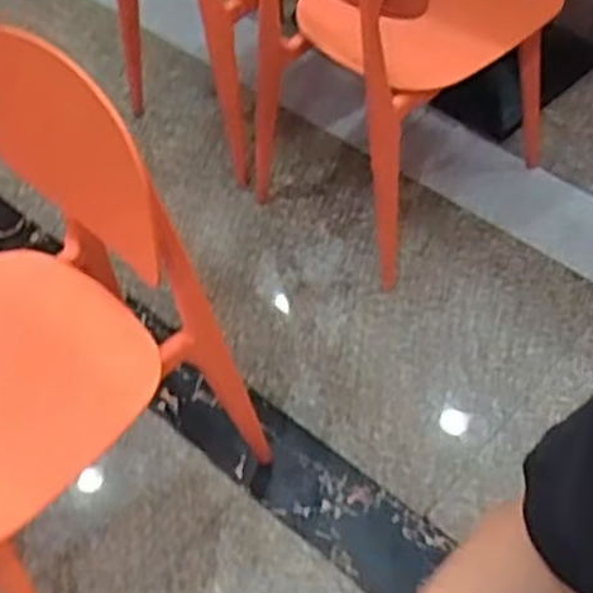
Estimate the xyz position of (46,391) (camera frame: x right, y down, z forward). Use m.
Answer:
(-0.349, 0.132, 1.240)

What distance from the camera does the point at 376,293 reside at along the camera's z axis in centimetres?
182.8

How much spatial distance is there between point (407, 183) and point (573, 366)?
0.54m

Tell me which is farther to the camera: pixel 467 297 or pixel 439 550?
pixel 467 297

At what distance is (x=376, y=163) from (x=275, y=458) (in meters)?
0.59

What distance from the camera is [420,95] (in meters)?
1.60

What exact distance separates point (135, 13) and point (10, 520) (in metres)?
1.37

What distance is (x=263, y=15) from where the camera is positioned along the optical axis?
1.78m

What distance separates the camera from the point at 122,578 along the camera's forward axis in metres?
1.48

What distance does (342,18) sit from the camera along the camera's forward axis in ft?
5.07

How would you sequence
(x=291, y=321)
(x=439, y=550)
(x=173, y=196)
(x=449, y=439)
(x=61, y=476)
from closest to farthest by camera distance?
(x=61, y=476) < (x=439, y=550) < (x=449, y=439) < (x=291, y=321) < (x=173, y=196)

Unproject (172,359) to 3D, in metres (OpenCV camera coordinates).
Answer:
(-0.172, 0.088, 1.242)

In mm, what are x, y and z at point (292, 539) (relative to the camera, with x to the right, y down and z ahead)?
(-6, 411, 1500)

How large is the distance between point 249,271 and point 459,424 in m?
0.55

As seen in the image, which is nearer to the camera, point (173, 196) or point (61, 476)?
point (61, 476)

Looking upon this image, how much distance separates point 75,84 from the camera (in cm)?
101.8

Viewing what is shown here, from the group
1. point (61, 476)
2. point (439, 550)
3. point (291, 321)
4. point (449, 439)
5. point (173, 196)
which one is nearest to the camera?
point (61, 476)

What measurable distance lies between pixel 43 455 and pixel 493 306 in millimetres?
979

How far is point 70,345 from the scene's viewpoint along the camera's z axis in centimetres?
127.2

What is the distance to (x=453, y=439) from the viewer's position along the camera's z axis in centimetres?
161.9

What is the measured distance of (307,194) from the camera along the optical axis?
2.00 meters

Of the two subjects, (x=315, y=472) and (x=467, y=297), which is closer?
(x=315, y=472)

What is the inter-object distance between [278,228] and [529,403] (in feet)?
2.15
